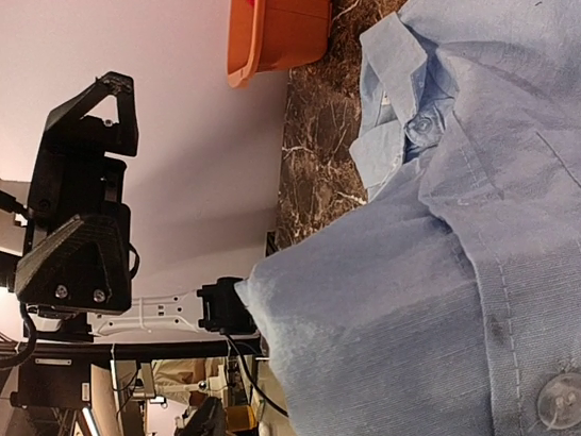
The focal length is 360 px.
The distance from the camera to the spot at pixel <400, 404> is 65 millimetres.
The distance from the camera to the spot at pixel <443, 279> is 74 millimetres.
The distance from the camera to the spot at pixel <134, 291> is 733 millimetres.
